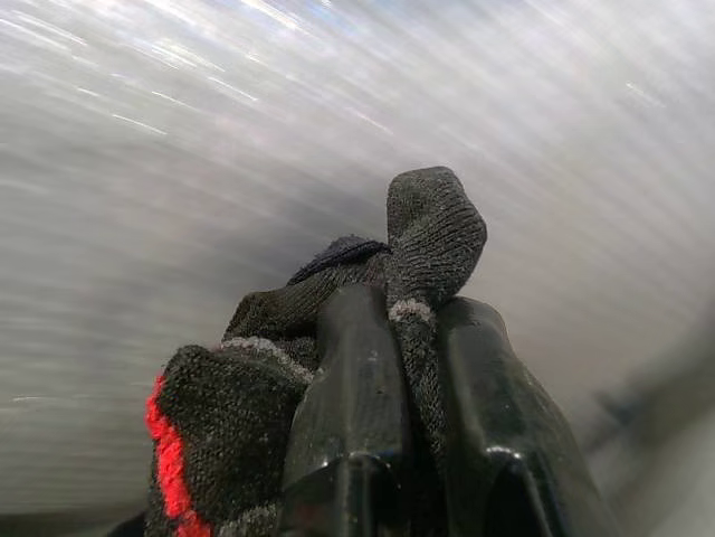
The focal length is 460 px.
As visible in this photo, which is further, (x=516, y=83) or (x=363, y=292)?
(x=516, y=83)

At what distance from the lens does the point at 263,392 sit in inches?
3.02

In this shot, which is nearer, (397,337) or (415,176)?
(397,337)

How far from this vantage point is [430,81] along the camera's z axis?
145mm

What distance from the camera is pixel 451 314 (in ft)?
0.263

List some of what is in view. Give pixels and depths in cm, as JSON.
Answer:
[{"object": "dark sock", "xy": [431, 229], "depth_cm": 9.0}]

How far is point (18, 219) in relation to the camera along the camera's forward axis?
0.430ft

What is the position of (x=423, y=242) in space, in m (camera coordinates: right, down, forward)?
(0.012, -0.005, 0.089)

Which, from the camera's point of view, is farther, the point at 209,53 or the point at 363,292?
the point at 209,53

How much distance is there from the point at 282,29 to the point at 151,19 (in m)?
0.034

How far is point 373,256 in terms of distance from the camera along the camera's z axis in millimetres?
103

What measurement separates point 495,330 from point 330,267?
0.152 ft

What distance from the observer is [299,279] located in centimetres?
11.5

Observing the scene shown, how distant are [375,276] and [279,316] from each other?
0.083 ft

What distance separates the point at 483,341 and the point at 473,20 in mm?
113

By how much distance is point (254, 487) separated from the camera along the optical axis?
2.86 inches

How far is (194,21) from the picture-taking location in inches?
4.72

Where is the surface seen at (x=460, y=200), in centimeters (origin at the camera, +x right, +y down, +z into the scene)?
(2.1, -1.4, 9.4)
